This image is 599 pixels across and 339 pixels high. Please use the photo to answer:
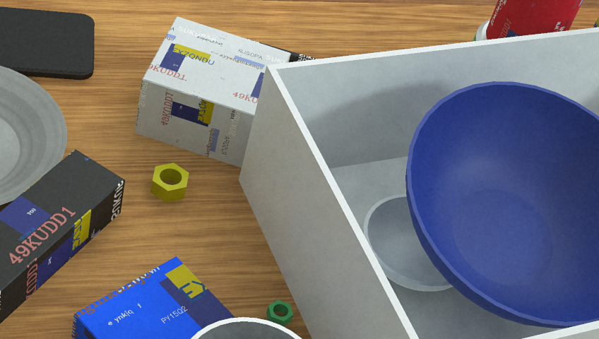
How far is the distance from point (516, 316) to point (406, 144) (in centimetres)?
22.1

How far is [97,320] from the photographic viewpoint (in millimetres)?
750

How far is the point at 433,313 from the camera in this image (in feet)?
2.764

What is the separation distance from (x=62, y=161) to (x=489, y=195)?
1.042ft

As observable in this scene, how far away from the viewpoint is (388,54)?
849 mm

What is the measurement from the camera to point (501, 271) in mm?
845

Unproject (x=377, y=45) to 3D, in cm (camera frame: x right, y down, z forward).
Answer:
(7.0, -11.2, 104.7)

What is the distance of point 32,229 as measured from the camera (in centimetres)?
77.7

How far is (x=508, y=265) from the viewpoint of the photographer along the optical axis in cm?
85.0

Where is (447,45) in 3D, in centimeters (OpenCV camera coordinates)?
(11.1, -9.3, 87.1)

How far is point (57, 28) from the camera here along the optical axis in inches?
37.90

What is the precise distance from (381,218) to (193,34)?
0.682 feet

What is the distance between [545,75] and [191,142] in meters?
0.292

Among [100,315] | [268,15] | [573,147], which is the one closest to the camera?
[100,315]

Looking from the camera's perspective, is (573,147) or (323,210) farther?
(573,147)

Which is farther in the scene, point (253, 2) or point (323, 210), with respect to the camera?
point (253, 2)

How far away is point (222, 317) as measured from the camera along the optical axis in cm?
77.2
